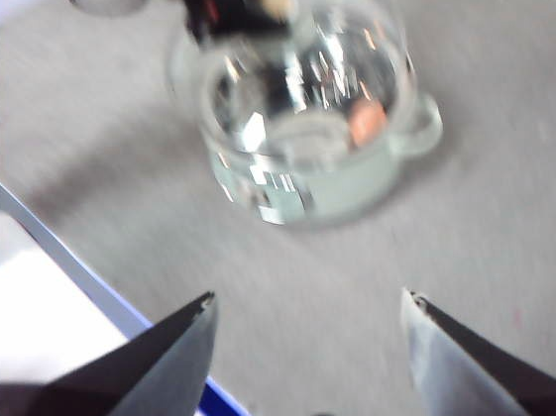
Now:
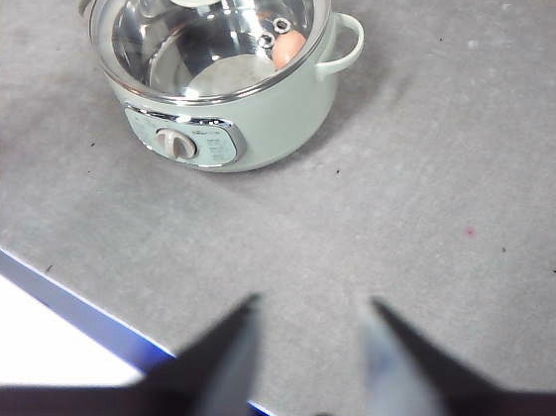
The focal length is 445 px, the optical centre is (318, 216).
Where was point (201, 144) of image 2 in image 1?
[273, 198]
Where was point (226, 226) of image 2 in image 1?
[281, 272]
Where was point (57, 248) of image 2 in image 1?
[128, 267]
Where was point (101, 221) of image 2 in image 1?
[170, 249]
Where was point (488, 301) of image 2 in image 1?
hidden
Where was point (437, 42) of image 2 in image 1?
[508, 125]
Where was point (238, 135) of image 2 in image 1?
[309, 194]
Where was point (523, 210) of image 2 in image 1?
out of view
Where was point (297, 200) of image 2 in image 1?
[352, 259]
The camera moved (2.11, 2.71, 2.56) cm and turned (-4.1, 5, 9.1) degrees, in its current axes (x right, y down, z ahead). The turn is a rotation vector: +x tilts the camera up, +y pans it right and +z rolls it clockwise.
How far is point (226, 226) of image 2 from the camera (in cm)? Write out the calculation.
In image 1: (281, 272)
Lens distortion: small
Without the rotation = (281, 272) rotated by (4.1, -5, -9.1) degrees = (249, 249)
Shift in x = 249 - 226 = 23 px
Pixels from centre = 249 - 318 = -69 px
Depth = (focal length * move right - pixels from centre * move ahead) / shift = (445 * 2.11 - (-69) * 2.56) / 23 = (938.95 - (-176.64)) / 23 = 1115.59 / 23 = 48.5 cm
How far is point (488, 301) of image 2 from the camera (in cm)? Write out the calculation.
In image 1: hidden, so can't triangulate
Estimated depth ≈ 43.7 cm
